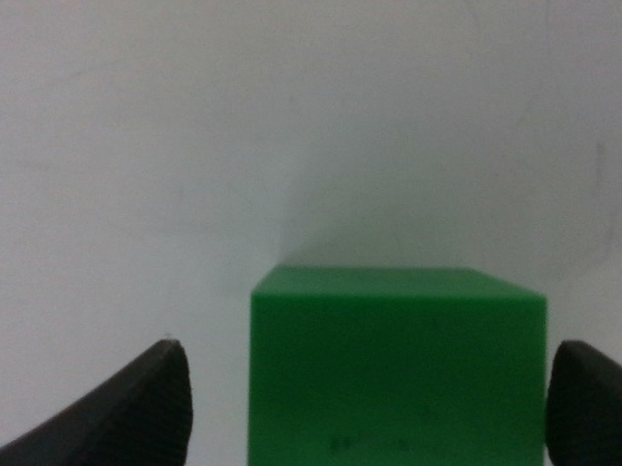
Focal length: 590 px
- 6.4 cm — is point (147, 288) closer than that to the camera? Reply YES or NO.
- NO.
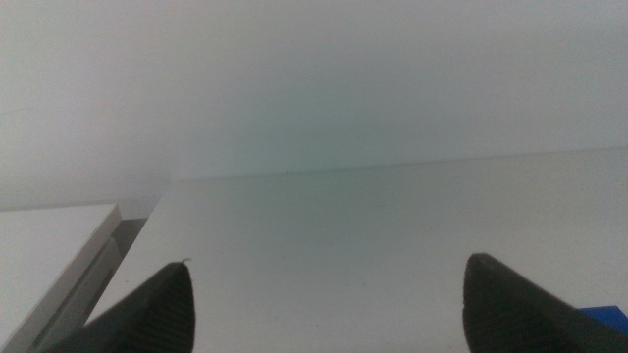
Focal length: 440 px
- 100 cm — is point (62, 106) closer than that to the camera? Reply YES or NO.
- YES.
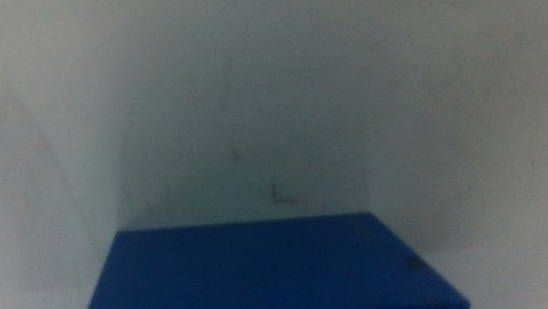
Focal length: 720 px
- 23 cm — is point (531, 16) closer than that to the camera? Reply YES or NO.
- YES.
